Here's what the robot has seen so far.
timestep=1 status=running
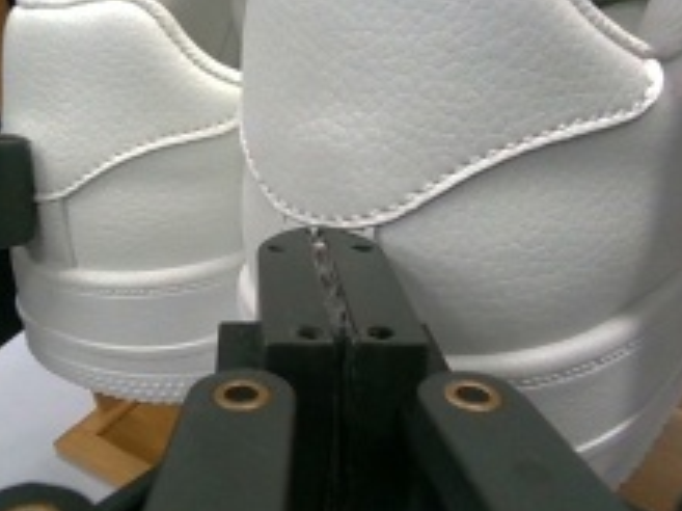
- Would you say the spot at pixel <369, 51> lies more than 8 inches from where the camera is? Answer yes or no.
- No
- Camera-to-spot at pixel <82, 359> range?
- About 7.2 inches.
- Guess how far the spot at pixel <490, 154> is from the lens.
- It's roughly 4.1 inches from the lens.
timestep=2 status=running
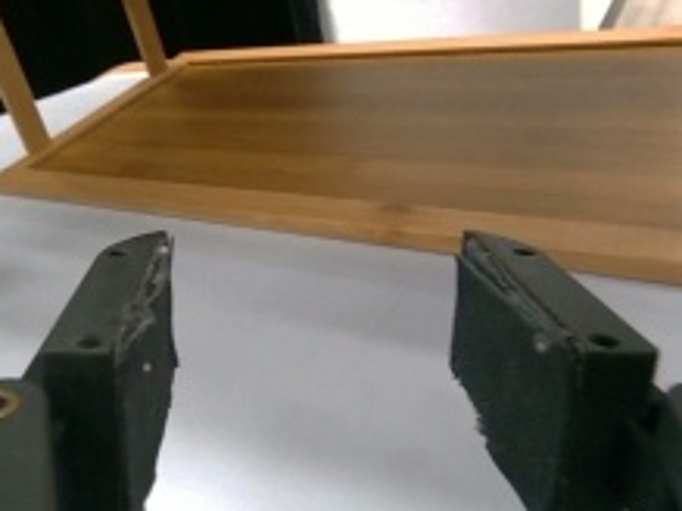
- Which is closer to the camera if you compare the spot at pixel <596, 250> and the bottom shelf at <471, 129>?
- Pretty sure it's the spot at pixel <596, 250>.
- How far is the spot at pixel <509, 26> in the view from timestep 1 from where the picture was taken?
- The spot at pixel <509, 26> in the view from timestep 1 sits about 3.8 inches away.
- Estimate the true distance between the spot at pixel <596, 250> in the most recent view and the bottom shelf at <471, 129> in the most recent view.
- 5.1 inches or so.
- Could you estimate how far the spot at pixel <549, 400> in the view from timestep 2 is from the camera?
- 3.1 inches from the camera.
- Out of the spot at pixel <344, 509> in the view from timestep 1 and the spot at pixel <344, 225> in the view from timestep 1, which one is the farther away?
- I think the spot at pixel <344, 225> in the view from timestep 1.
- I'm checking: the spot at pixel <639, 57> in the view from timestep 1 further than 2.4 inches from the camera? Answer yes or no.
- Yes
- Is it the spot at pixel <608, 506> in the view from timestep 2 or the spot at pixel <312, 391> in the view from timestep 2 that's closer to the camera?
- I'd say the spot at pixel <608, 506> in the view from timestep 2.
